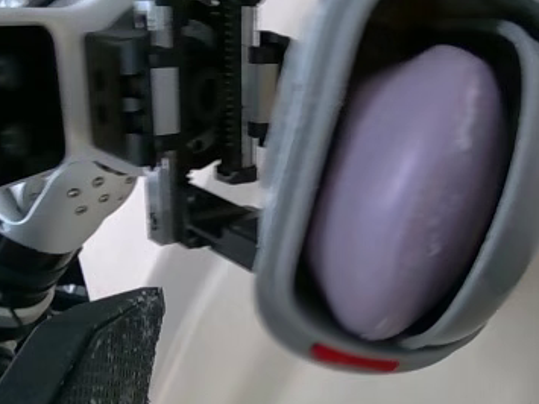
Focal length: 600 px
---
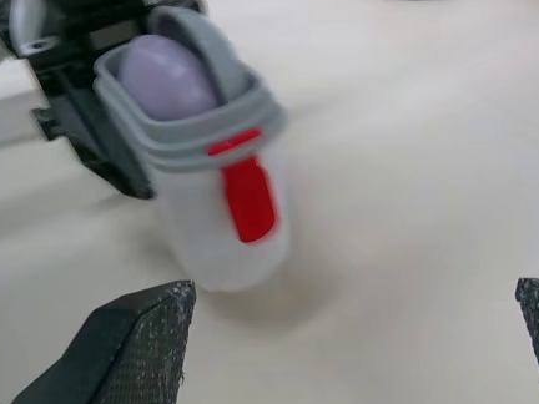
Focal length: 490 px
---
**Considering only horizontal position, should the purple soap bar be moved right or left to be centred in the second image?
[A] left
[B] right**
B

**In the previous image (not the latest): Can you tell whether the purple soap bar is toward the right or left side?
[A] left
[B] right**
B

